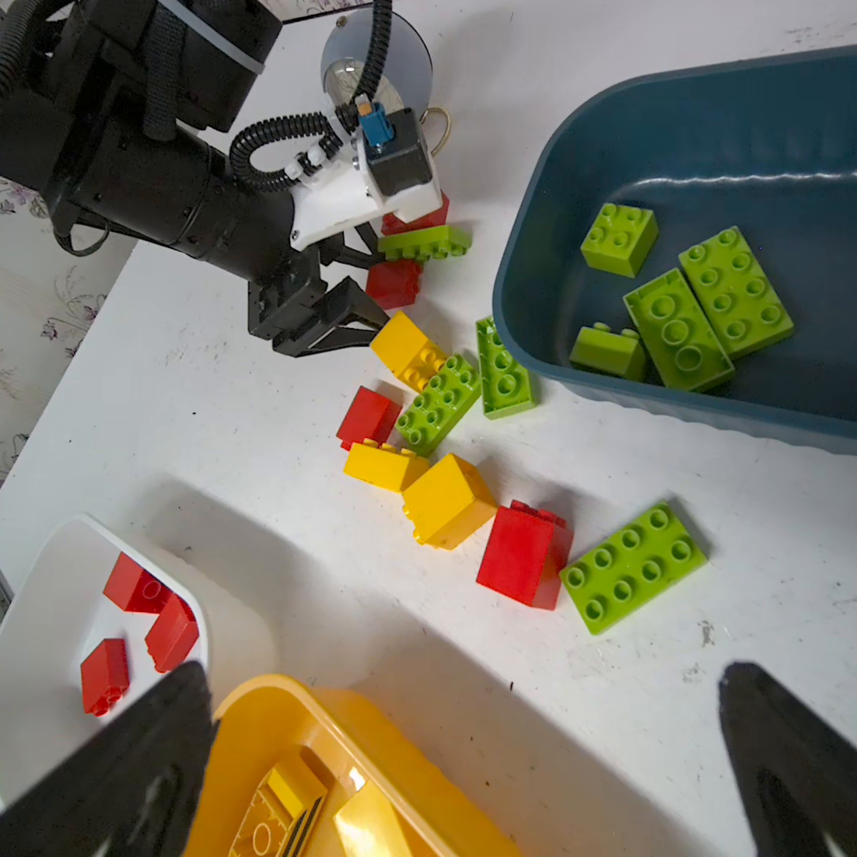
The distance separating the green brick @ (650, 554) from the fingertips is 0.179 metres.
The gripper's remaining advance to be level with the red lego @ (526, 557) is 0.131 metres.
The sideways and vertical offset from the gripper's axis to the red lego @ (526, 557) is 0.034 metres right and 0.095 metres down.
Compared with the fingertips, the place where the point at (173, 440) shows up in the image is higher.
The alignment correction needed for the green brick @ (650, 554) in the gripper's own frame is 0.092 metres right and 0.089 metres down.
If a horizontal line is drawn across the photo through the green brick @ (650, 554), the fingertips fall below it.
